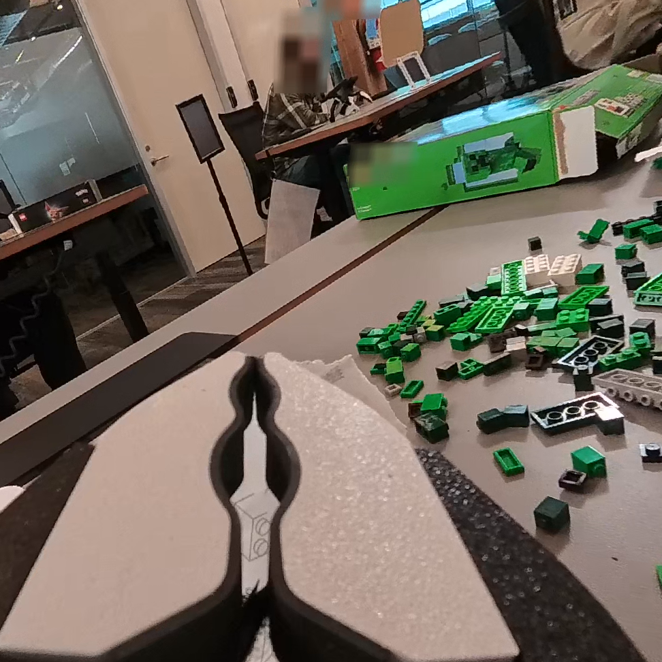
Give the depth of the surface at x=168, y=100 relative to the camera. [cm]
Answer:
approximately 433.1 cm
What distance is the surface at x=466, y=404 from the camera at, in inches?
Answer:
approximately 12.0 in
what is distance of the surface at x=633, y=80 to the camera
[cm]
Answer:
approximately 72.7 cm
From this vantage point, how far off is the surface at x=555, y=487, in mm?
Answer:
approximately 232 mm
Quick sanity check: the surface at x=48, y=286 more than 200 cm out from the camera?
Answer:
no
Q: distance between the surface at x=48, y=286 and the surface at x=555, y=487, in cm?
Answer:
approximately 161.5 cm
